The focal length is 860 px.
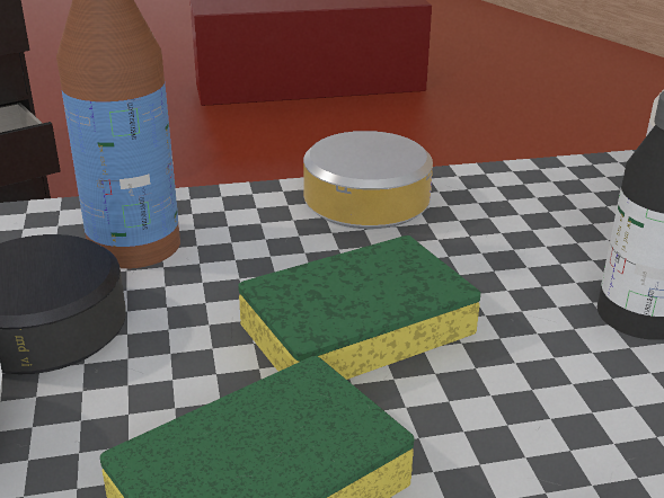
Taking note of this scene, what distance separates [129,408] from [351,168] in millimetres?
219

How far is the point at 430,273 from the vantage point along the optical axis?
1.481 feet

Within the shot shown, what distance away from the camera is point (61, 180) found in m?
2.612

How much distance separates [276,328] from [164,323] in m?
0.080

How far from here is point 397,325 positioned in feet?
1.362

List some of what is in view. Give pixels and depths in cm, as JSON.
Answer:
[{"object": "bottle", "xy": [118, 123], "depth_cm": 45.9}, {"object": "sponge", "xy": [262, 463], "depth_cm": 33.0}, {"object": "can", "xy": [40, 301], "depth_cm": 41.3}]

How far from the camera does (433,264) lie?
459 mm

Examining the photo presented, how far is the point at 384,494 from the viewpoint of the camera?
346 mm

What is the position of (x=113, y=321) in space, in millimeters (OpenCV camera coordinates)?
(-111, 37, 436)

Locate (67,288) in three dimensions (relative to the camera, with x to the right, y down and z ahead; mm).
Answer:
(-130, 20, 422)

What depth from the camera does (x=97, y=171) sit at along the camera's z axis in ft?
1.554

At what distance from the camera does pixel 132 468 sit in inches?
12.92

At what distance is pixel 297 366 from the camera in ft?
1.253

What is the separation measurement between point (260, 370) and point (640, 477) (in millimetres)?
182

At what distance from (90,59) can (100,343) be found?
5.72 inches
